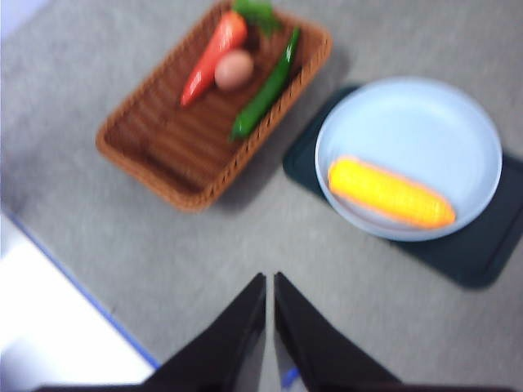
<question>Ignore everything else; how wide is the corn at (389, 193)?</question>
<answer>In reality, the corn at (389, 193) is 1.9in wide.</answer>
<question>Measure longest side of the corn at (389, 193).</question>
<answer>From one end to the other, the corn at (389, 193) is roughly 5.5in.</answer>
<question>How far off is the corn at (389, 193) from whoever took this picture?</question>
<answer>The z-distance from the camera to the corn at (389, 193) is 15.3in.</answer>
